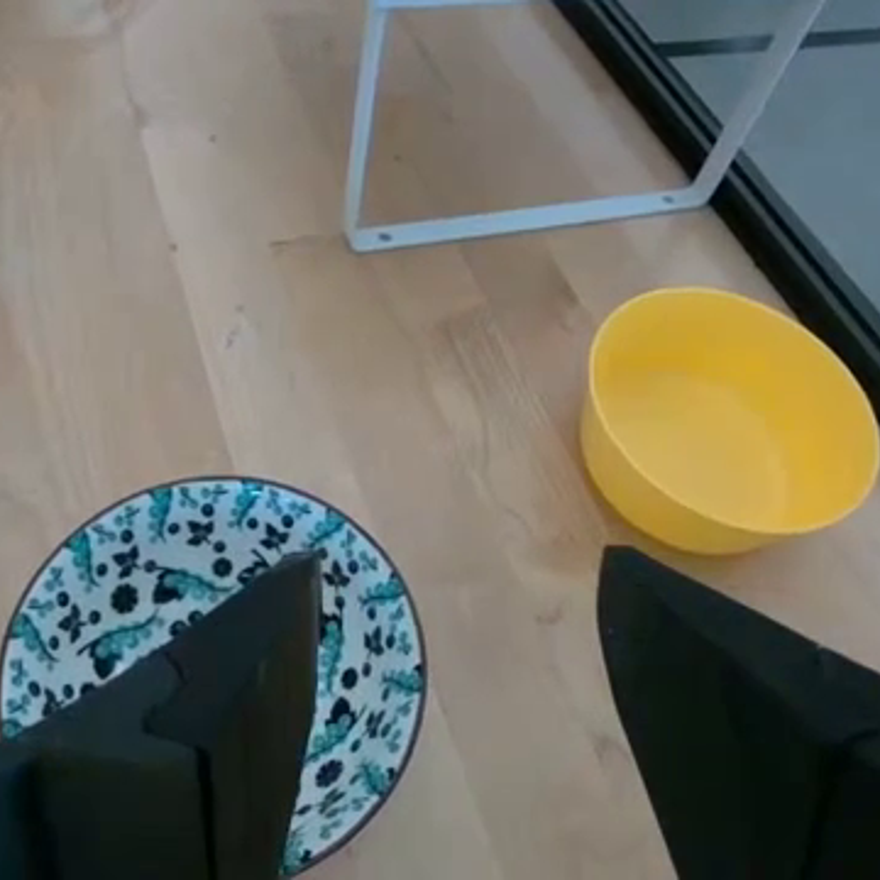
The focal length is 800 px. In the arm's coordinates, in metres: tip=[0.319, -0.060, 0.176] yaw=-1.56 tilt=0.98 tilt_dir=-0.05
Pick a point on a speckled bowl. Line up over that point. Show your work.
Speckled bowl: pixel (155, 609)
Spot straight below the gripper: (373, 790)
Gap right in the picture ≈ -0.072 m
Gap up in the picture ≈ 0.063 m
Picture right, in the arm's axes = (cos(yaw), sin(yaw)) = (cos(-1.56), sin(-1.56)) = (0.011, -1.000)
Picture up, in the arm's axes = (-sin(yaw), cos(yaw)) = (1.000, 0.011)
Move = gap right * picture right + gap up * picture up = -0.072 * (0.011, -1.000) + 0.063 * (1.000, 0.011) = (0.062, 0.073) m
New position = tip + move = (0.319, -0.060) + (0.062, 0.073) = (0.381, 0.013) m
Length of the move = sqrt(0.062^2 + 0.073^2) = 0.096 m
Lined up to begin with (within 0.02 m)? 0.096 >= 0.02, so no
